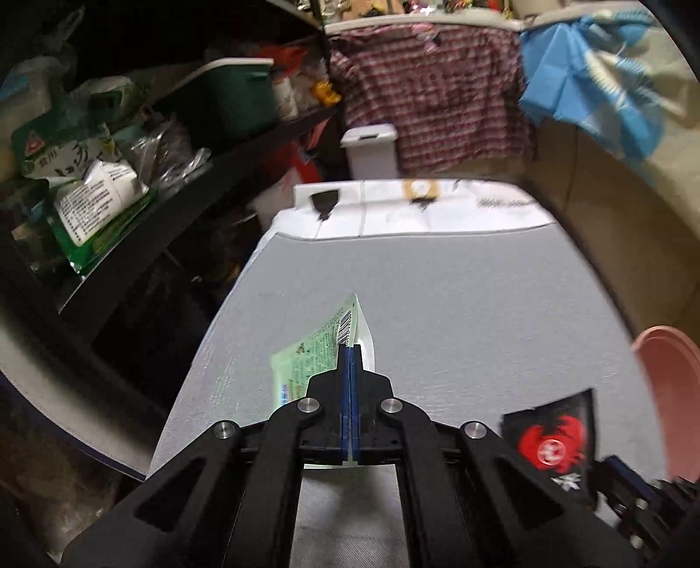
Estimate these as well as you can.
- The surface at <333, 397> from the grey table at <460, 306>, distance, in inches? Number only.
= 8.0
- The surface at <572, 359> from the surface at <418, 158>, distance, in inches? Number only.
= 40.6
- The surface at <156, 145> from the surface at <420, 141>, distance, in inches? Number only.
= 38.9
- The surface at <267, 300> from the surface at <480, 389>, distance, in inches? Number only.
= 9.3
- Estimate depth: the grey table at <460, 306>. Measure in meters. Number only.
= 0.254
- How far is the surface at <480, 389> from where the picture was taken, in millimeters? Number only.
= 187
